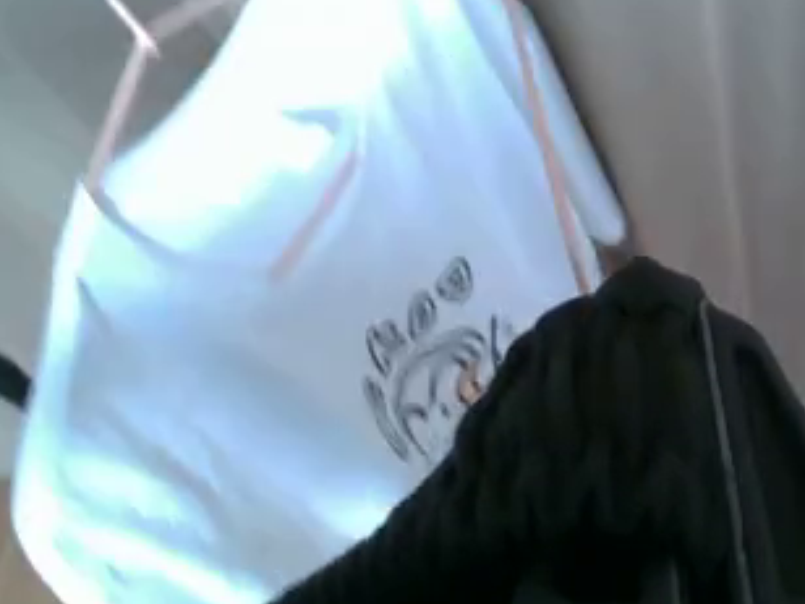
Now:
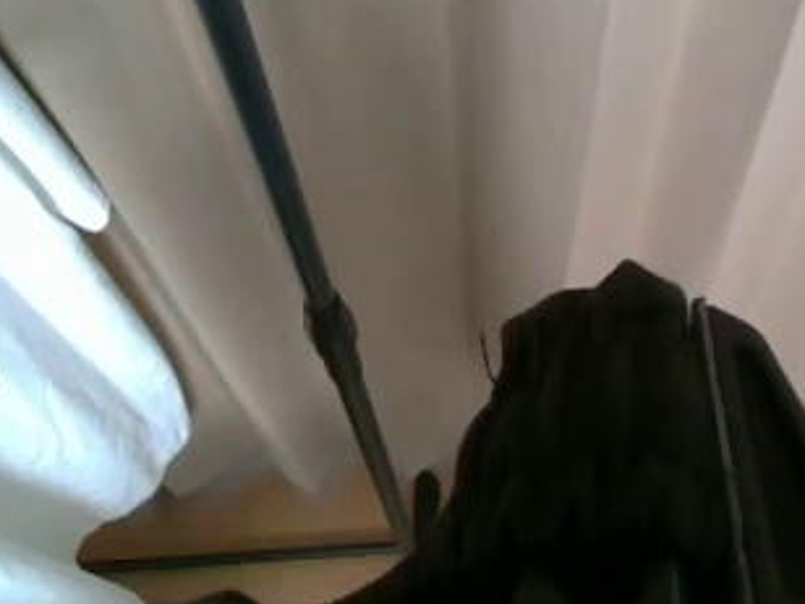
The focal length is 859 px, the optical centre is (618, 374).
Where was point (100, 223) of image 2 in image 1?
[617, 237]
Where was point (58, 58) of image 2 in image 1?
[622, 87]
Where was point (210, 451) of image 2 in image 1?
hidden
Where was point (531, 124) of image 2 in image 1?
out of view
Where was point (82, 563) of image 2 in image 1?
hidden
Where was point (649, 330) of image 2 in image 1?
on the gripper
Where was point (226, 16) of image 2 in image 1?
out of view
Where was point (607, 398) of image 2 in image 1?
on the gripper
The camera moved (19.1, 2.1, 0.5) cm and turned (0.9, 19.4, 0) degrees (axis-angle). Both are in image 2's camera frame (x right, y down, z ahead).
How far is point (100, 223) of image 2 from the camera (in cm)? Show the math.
Same point in image 1: (617, 237)
Lens distortion: too large to triangulate
Depth ≈ 73.2 cm
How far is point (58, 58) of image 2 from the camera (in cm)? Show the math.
Same point in image 1: (622, 87)
Lens distortion: too large to triangulate
Depth ≈ 60.2 cm
